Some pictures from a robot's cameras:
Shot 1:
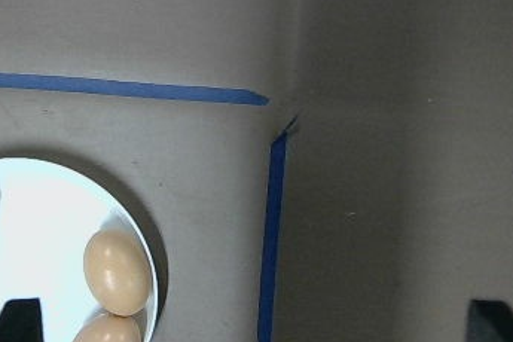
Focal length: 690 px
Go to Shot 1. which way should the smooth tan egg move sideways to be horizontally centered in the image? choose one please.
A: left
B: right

B

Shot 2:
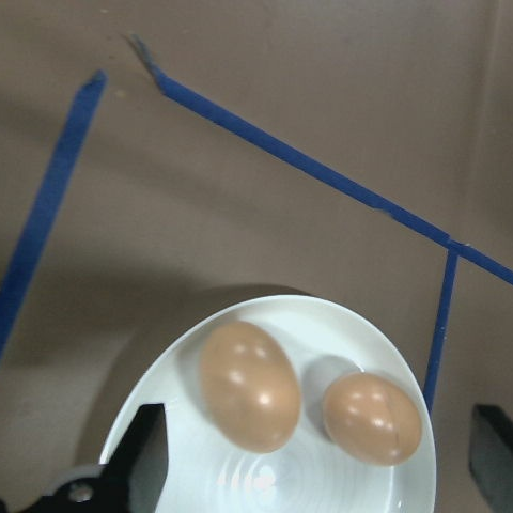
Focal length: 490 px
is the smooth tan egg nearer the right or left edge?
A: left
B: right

B

